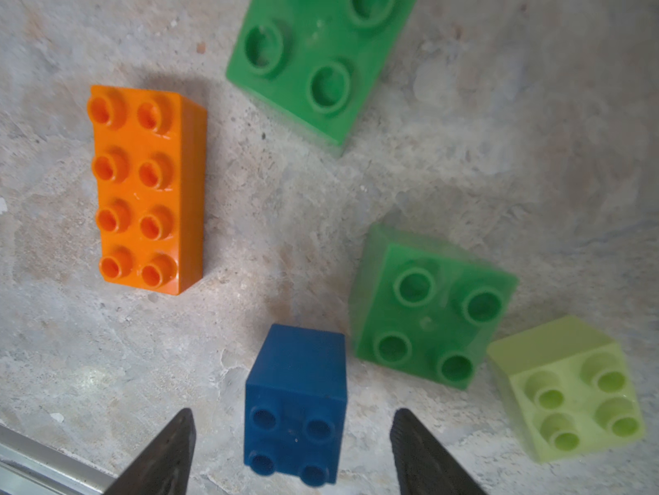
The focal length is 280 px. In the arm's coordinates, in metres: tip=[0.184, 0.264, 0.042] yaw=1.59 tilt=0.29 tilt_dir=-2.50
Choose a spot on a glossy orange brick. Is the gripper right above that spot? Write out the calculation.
Glossy orange brick: at (150, 126)
Where the gripper would land: (296, 417)
Error right in the picture ≈ -0.048 m
Error up in the picture ≈ 0.089 m
Picture right, in the arm's axes = (cos(yaw), sin(yaw)) = (cos(1.59), sin(1.59)) = (-0.019, 1.000)
Picture up, in the arm's axes = (-sin(yaw), cos(yaw)) = (-1.000, -0.019)
Move = error right × picture right + error up × picture up = -0.048 × (-0.019, 1.000) + 0.089 × (-1.000, -0.019) = (-0.088, -0.050) m
Target = tip + move = (0.184, 0.264) + (-0.088, -0.050) = (0.096, 0.214) m
Distance to move = √((-0.088)² + (-0.050)²) = 0.101 m
Lined up (within 0.02 m)? 0.101 ≥ 0.02, so no
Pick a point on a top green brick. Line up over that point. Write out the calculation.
Top green brick: at (312, 48)
Where the gripper would land: (296, 417)
Error right in the picture ≈ 0.005 m
Error up in the picture ≈ 0.099 m
Picture right, in the arm's axes = (cos(yaw), sin(yaw)) = (cos(1.59), sin(1.59)) = (-0.019, 1.000)
Picture up, in the arm's axes = (-sin(yaw), cos(yaw)) = (-1.000, -0.019)
Move = error right × picture right + error up × picture up = 0.005 × (-0.019, 1.000) + 0.099 × (-1.000, -0.019) = (-0.099, 0.003) m
Target = tip + move = (0.184, 0.264) + (-0.099, 0.003) = (0.085, 0.267) m
Distance to move = √((-0.099)² + 0.003²) = 0.099 m
Lined up to begin with (within 0.02 m)? 0.099 ≥ 0.02, so no
